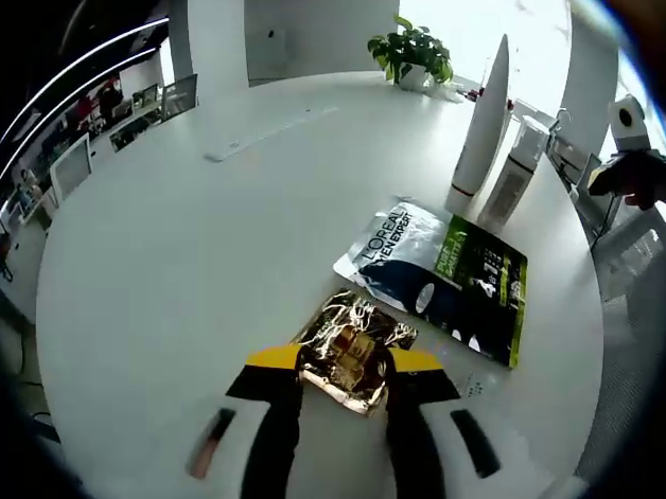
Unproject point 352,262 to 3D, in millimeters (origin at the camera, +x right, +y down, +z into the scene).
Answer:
(14, 9, 161)

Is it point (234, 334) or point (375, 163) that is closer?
point (234, 334)

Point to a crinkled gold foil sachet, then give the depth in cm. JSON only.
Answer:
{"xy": [352, 348], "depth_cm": 12.0}

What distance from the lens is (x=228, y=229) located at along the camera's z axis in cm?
18.5

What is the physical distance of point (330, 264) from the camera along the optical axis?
16.3 cm

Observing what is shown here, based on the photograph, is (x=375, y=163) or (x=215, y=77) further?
(x=215, y=77)

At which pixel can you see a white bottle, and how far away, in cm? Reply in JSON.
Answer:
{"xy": [516, 174], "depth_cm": 13.3}

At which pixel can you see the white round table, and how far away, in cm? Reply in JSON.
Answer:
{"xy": [182, 250], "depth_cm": 17.0}

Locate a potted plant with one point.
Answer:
[413, 51]

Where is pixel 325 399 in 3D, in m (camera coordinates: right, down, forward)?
(-0.005, 0.084, 0.104)

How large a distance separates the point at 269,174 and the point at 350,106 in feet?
1.092

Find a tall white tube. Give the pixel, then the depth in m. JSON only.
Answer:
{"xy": [483, 128], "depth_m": 0.126}

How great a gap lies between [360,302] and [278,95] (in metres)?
0.664

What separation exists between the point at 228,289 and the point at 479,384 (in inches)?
7.34

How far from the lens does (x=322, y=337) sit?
0.410 feet

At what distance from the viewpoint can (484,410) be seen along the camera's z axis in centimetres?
9.0

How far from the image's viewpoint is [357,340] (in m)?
0.123

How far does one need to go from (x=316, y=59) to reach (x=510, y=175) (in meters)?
2.977

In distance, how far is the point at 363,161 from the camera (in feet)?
0.852

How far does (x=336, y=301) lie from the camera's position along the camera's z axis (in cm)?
14.0

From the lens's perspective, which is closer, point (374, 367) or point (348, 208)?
point (374, 367)

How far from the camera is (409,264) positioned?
6.22 inches
